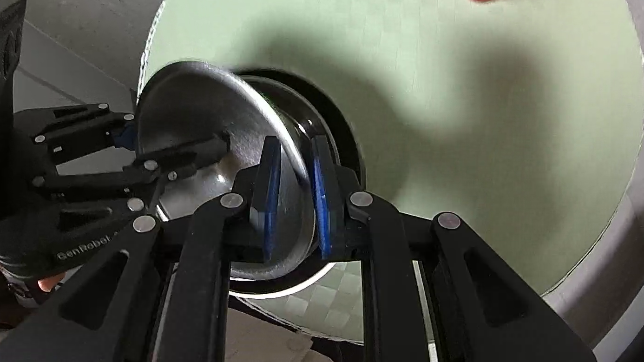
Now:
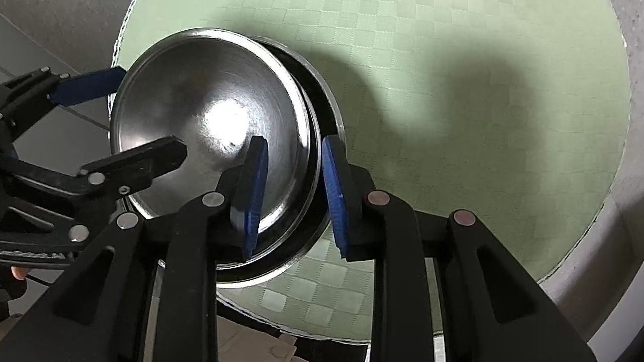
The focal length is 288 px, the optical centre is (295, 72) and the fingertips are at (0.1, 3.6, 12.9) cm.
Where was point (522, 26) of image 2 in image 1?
[542, 44]
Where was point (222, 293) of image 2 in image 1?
[249, 298]
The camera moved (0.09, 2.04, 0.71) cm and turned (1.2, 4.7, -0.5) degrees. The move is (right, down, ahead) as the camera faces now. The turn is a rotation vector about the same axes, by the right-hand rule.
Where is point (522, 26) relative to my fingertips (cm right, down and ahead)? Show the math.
Match in image 1: (542, 44)
Lens distortion: too large to triangulate
Depth ≈ 18.1 cm
Right of the camera ≈ 18.9 cm
Down from the camera ≈ -3.8 cm
From the fingertips = (right, down, depth) − fingertips = (18.9, -3.8, 18.1) − (0.1, 3.6, 12.9) = (18.8, -7.4, 5.2) cm
Would closing now pinch that exact spot? no
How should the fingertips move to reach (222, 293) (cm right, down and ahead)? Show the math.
Match in image 1: (249, 298)
Lens distortion: too large to triangulate
Depth ≈ 16.3 cm
Right of the camera ≈ -5.4 cm
Down from the camera ≈ 16.6 cm
From the fingertips = (right, down, depth) − fingertips = (-5.4, 16.6, 16.3) − (0.1, 3.6, 12.9) = (-5.5, 13.0, 3.4) cm
Would closing now pinch that exact spot? no
